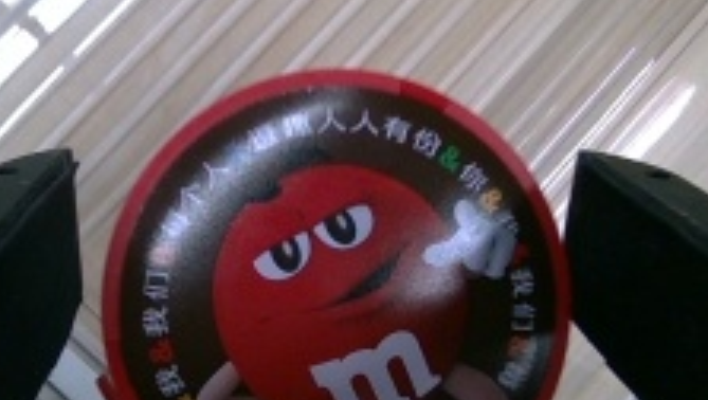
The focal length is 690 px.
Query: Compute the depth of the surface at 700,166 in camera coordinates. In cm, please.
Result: 19.4 centimetres.
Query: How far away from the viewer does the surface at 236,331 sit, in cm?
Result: 8.0 centimetres.
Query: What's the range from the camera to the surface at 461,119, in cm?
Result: 8.7 centimetres.
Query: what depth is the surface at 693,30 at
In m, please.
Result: 0.195 metres.
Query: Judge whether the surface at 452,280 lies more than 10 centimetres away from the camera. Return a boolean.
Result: False
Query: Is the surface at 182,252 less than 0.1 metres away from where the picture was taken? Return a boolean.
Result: True
